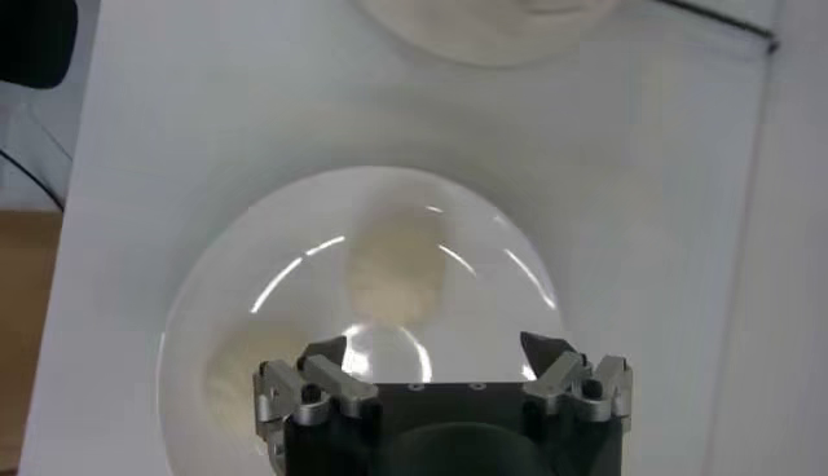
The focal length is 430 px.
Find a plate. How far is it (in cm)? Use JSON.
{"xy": [375, 256], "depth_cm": 33.4}
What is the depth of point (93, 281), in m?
0.295
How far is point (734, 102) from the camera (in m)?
0.421
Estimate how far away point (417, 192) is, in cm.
32.5
